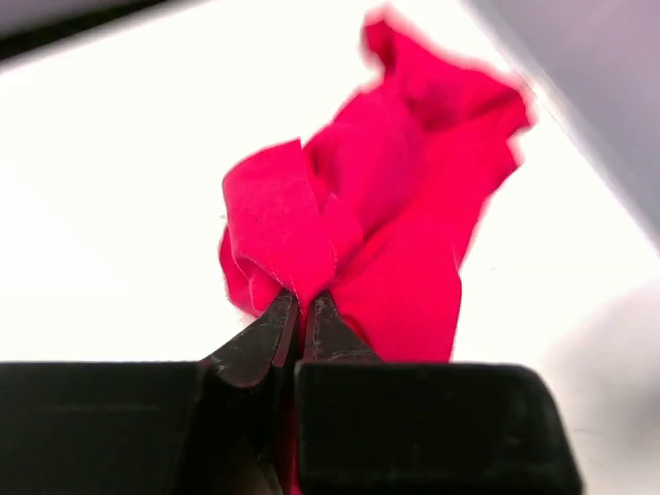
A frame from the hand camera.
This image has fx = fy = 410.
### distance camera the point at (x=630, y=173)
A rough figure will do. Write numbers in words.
Eighteen inches

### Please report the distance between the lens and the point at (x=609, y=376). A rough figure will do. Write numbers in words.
Fifteen inches

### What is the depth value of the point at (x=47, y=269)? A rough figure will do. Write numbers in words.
Thirteen inches

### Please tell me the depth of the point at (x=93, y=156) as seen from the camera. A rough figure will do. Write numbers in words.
Fourteen inches

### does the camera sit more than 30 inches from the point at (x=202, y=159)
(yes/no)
No

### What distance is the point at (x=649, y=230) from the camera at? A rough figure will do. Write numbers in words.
Eighteen inches

